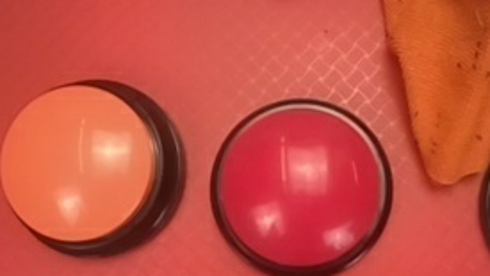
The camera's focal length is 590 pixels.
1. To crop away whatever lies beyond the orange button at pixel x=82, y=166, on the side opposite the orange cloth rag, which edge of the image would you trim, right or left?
left
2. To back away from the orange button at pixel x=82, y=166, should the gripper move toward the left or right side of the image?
right
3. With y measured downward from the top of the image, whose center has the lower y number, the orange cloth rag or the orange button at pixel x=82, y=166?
the orange cloth rag
